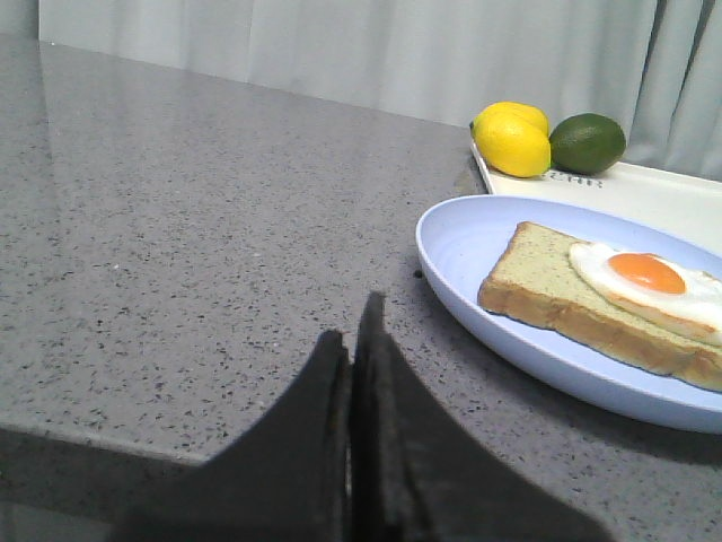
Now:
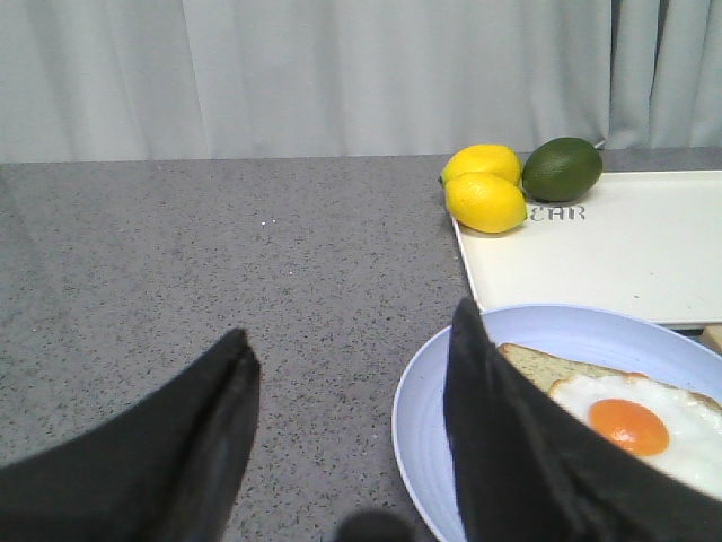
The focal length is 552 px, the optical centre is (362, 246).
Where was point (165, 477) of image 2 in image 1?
on the gripper
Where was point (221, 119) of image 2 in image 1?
[267, 44]
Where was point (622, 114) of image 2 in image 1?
[644, 125]
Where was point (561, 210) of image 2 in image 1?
[579, 179]
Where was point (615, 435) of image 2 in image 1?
[632, 276]
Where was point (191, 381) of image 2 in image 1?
on the gripper
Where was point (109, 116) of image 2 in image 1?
[161, 18]
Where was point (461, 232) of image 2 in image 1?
[485, 166]
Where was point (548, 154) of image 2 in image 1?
[578, 122]
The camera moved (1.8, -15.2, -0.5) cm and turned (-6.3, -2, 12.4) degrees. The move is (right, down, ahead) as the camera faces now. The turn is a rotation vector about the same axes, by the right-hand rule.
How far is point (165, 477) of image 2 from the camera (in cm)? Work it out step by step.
In image 1: it moves with the camera, so can't triangulate
Depth: about 7.0 cm
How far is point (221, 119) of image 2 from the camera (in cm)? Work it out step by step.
In image 1: (267, 44)
Lens distortion: small
With the camera's turn undone = (267, 44) rotated by (6.3, 2, -12.4) degrees = (233, -1)
Shift in y = -1 - 119 = -120 px
Pixels from centre = -1 - 246 = -247 px
Depth = (focal length * move down - pixels from centre * move ahead) / shift = (552 * (-15.2) - (-247) * (-0.5)) / (-120) = (-8390.4 - 123.5) / (-120) = -8513.9 / (-120) = 70.9 cm
